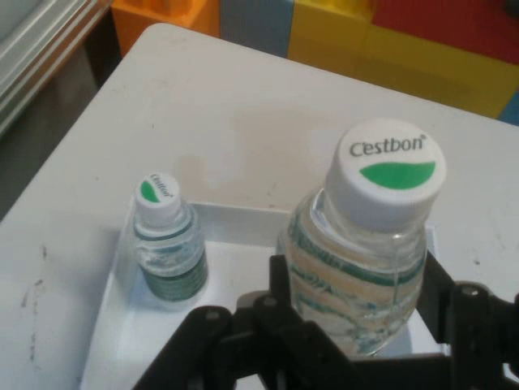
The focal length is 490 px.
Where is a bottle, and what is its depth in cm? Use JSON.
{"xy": [168, 243], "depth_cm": 38.3}
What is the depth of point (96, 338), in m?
0.403
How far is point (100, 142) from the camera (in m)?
0.621
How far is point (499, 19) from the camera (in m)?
0.808
